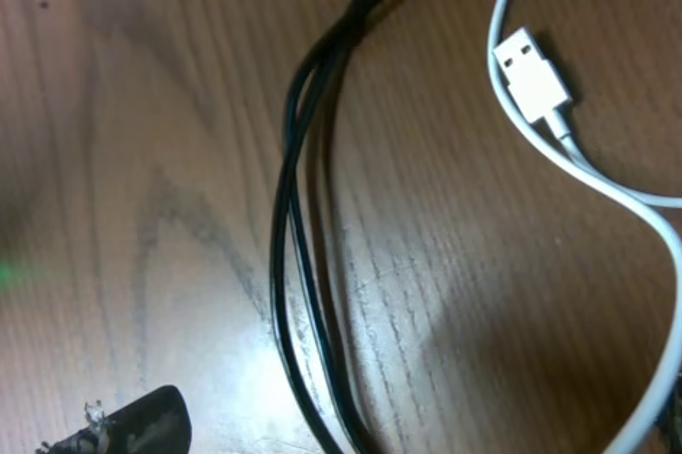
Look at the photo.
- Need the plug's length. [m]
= 0.026
